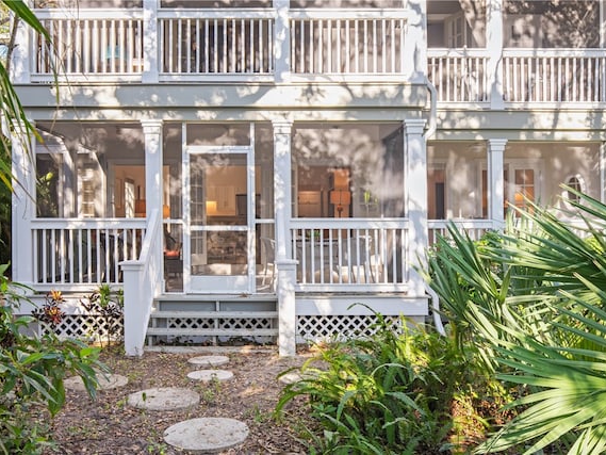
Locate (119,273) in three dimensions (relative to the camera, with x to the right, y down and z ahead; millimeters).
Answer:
(-2561, 641, 7382)

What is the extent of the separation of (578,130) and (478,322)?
24.2ft

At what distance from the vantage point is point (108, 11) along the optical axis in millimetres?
7284

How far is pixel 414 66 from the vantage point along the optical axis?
7295mm

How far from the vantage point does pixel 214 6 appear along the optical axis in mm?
9424

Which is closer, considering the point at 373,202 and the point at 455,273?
the point at 455,273

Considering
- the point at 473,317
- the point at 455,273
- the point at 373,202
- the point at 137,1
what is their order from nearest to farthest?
1. the point at 473,317
2. the point at 455,273
3. the point at 137,1
4. the point at 373,202

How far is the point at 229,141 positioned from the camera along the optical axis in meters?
8.09

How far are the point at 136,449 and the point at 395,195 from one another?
7.44 m

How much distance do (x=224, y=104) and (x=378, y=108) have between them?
2.14 meters

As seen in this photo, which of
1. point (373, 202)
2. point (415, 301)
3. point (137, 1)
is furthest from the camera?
point (373, 202)

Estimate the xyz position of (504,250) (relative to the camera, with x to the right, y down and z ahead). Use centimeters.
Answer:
(89, 10, 234)

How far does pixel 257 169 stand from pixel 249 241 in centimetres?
260

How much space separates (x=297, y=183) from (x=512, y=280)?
7.83 metres

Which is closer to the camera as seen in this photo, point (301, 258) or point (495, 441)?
point (495, 441)

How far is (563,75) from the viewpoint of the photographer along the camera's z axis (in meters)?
9.54

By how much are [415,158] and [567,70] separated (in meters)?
3.67

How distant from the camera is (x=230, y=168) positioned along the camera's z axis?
842cm

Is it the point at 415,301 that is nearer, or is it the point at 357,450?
the point at 357,450

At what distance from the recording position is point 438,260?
3.92 metres

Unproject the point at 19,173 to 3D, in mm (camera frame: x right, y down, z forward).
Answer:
(-3884, -745, 7239)

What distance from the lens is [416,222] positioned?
7.12m

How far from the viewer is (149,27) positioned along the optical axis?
24.0 ft
